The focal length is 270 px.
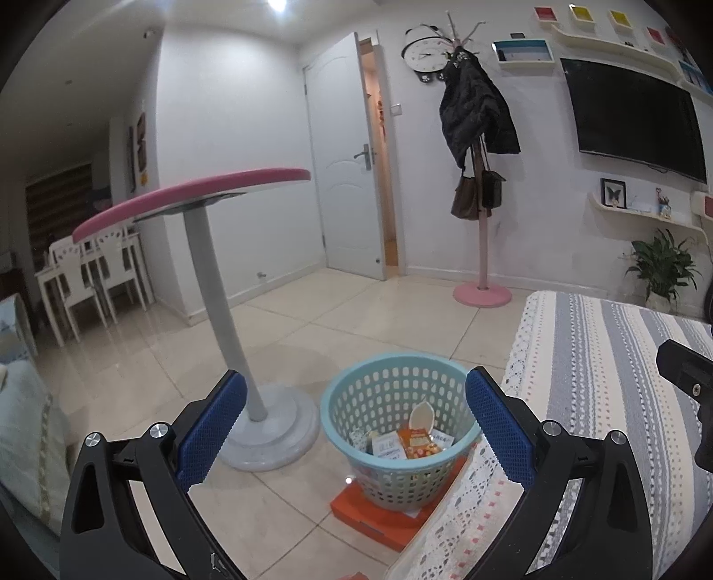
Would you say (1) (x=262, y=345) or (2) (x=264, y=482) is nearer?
(2) (x=264, y=482)

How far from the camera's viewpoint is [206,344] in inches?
55.50

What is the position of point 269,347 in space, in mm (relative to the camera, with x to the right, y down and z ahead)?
(-439, 265, 1318)

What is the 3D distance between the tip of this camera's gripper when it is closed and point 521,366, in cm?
34.5

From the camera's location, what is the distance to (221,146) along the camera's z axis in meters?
1.570

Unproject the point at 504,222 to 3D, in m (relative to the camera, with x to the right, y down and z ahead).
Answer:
(0.941, -0.460, 1.536)

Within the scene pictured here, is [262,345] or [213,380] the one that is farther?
[262,345]

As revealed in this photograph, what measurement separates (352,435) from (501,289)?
143.1cm

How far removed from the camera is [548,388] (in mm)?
299

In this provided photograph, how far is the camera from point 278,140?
76.03 inches

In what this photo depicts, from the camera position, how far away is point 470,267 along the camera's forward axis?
70.40 inches

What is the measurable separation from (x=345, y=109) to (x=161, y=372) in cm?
214.0

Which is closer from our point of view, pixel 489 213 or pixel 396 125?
pixel 489 213

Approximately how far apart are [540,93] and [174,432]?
1.974 m

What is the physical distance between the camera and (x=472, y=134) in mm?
1070

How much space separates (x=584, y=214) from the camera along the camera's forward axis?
117.5 centimetres

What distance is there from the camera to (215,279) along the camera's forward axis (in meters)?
0.605

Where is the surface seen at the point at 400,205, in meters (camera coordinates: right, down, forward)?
(0.323, -0.660, 1.954)

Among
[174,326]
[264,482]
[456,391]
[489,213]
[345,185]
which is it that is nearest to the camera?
[456,391]

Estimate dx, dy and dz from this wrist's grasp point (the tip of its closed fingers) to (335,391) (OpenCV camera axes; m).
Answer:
(-0.037, 0.138, 0.340)

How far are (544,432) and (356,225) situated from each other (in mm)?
2147

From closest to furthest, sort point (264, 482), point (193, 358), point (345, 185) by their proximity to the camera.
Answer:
1. point (264, 482)
2. point (193, 358)
3. point (345, 185)

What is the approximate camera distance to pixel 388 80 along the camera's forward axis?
1577 mm

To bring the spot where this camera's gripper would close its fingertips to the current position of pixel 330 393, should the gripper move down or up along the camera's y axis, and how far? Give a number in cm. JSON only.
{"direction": "down", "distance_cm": 13.6}

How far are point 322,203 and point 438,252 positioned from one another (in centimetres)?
113.8

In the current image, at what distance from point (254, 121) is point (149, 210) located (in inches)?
77.02

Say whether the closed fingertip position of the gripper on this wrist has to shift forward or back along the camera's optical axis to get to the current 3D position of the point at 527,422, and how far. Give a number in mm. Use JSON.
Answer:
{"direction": "back", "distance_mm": 62}
